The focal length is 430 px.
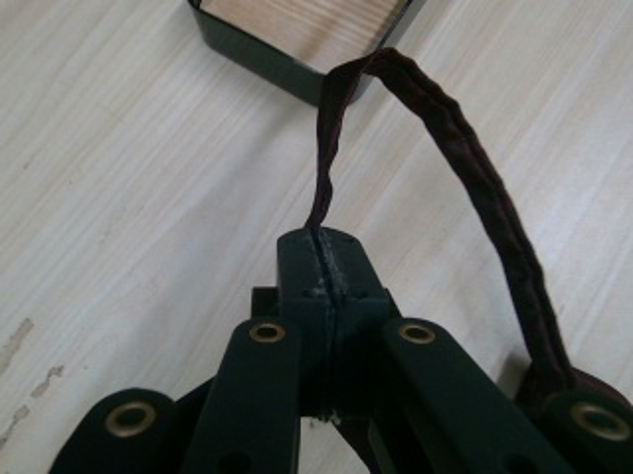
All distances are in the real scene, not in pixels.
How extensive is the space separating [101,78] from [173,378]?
15.8 cm

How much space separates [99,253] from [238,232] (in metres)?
0.07

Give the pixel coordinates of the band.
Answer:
(493,198)

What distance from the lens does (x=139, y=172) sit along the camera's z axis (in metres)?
0.21

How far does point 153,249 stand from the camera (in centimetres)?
19.8

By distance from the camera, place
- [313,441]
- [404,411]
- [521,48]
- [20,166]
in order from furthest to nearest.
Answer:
[521,48]
[20,166]
[313,441]
[404,411]

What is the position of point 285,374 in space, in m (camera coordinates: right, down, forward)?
(-0.005, 0.021, 0.064)

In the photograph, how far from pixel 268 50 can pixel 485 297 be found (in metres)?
0.15

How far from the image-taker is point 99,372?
7.30 inches

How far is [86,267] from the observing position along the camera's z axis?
195mm

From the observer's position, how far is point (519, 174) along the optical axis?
21.3cm

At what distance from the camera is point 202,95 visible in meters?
0.22

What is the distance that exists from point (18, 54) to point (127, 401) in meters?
0.24

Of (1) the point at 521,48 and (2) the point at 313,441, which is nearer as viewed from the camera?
(2) the point at 313,441

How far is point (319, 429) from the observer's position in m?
0.18

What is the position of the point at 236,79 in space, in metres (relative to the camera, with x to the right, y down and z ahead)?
(-0.042, -0.081, 0.218)

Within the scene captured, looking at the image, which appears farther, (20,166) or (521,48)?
(521,48)

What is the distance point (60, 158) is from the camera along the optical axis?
0.675ft
